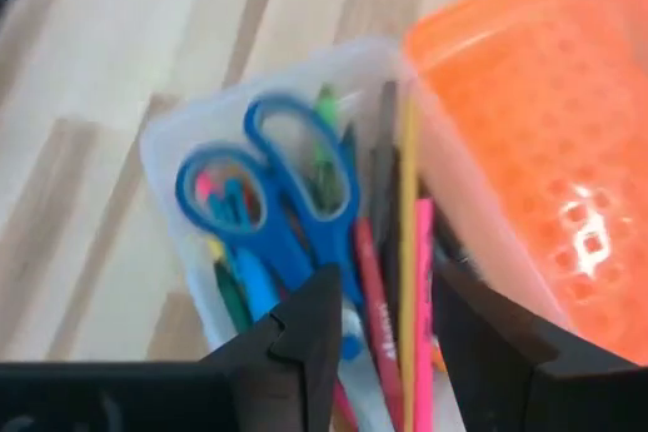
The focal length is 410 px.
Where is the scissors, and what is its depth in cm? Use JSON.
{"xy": [268, 238], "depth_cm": 18.0}
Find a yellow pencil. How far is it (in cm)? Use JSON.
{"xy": [407, 365], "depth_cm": 17.2}
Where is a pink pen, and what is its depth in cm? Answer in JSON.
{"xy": [424, 207], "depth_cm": 19.1}
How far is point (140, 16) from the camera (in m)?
0.23
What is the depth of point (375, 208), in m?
0.20
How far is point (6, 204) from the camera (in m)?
0.20
